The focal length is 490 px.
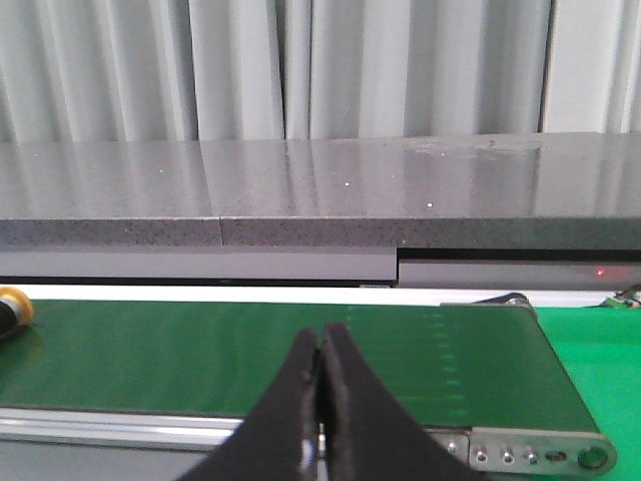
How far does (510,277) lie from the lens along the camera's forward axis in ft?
1.925

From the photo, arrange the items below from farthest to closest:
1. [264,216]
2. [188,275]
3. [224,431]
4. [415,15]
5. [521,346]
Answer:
[415,15] → [188,275] → [264,216] → [521,346] → [224,431]

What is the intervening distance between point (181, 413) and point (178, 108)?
34.40 inches

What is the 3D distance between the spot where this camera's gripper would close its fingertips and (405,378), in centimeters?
23.4

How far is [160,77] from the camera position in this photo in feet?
3.529

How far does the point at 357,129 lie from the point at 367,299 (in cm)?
57.6

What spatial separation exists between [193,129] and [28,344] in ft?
2.577

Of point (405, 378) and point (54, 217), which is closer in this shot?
point (405, 378)

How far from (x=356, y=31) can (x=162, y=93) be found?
443mm

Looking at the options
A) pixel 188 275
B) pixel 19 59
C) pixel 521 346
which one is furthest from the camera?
pixel 19 59

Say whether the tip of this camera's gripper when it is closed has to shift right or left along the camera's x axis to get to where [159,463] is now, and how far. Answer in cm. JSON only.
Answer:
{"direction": "left", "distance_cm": 12.5}

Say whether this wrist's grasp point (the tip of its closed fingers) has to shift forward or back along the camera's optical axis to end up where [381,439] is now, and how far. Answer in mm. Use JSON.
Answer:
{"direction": "back", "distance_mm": 47}

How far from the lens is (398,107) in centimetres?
102.8

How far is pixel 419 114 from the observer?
41.55 inches

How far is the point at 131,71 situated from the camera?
3.480ft

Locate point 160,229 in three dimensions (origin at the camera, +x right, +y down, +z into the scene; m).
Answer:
(-0.205, 0.000, 0.617)

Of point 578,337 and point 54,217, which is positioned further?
point 54,217

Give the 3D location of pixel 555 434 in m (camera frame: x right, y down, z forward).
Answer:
(0.130, 0.115, 0.278)

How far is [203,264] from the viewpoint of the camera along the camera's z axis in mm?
639

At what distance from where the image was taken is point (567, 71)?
0.997 meters

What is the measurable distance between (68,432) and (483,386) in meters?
0.281

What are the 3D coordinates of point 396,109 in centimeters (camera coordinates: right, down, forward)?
(15.0, -25.3, 103.0)

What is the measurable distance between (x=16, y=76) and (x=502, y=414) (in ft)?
3.958

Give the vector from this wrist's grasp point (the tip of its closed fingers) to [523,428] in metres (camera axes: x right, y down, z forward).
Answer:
(0.113, 0.082, 0.166)

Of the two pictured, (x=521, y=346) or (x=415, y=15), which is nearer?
(x=521, y=346)

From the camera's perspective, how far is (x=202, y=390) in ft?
1.108

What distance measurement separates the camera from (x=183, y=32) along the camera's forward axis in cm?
103.0
